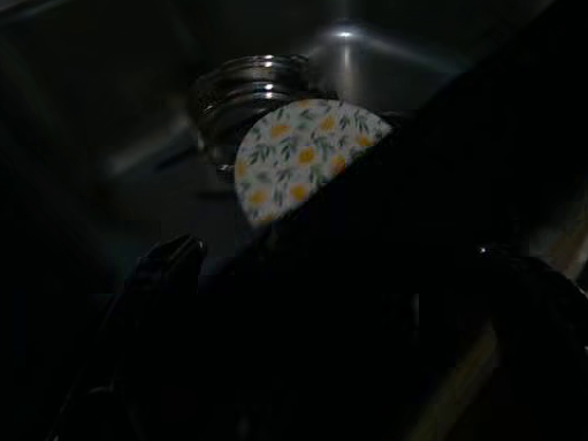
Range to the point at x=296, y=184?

46.0 cm, roughly.

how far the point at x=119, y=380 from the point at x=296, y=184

They're about 39.6 cm apart.

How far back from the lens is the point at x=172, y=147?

Roughly 55.5 cm.

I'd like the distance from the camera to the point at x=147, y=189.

51.9 cm, roughly.

